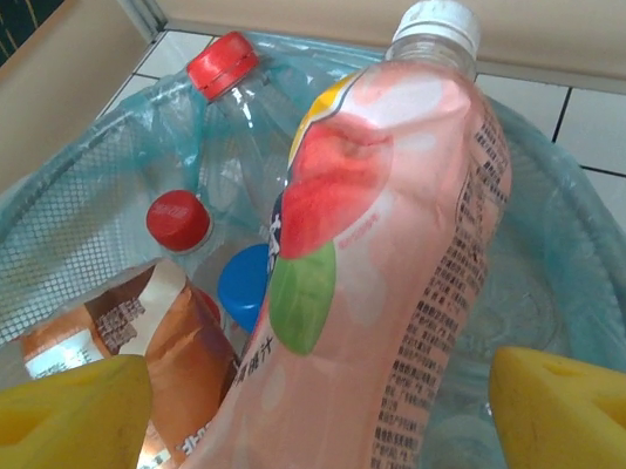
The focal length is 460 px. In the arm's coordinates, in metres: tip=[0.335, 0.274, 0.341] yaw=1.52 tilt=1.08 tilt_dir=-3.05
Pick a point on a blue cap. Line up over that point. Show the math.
Blue cap: pixel (243, 280)
Where the gripper would land: (321, 379)
Error right in the image ≈ -0.038 m
Error up in the image ≈ 0.046 m
Image right, in the arm's axes = (cos(yaw), sin(yaw)) = (cos(1.52), sin(1.52)) = (0.051, 0.999)
Image up, in the arm's axes = (-sin(yaw), cos(yaw)) = (-0.999, 0.051)
Move = error right × image right + error up × image up = -0.038 × (0.051, 0.999) + 0.046 × (-0.999, 0.051) = (-0.048, -0.036) m
New position = tip + move = (0.335, 0.274) + (-0.048, -0.036) = (0.287, 0.238) m
Distance to move = √((-0.048)² + (-0.036)²) = 0.060 m
Already lined up (within 0.02 m)? 0.060 ≥ 0.02, so no
